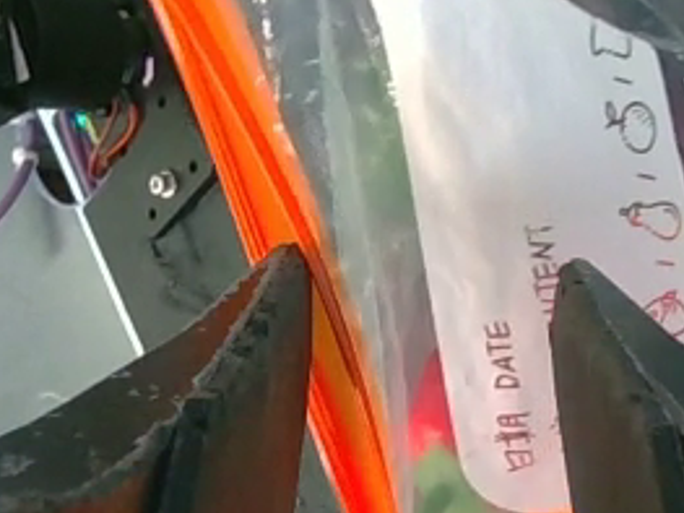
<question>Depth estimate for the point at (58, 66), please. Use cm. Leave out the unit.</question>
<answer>48.8</answer>
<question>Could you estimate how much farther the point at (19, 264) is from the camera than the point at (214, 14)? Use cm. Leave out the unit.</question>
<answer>48.1</answer>
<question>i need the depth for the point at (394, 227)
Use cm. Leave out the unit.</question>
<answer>15.5</answer>
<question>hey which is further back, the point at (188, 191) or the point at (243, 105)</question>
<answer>point at (188, 191)</answer>
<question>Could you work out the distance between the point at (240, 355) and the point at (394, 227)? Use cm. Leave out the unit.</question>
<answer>5.3</answer>
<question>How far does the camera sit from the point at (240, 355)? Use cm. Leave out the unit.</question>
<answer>10.7</answer>
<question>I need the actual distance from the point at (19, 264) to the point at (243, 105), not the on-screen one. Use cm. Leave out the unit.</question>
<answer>51.1</answer>
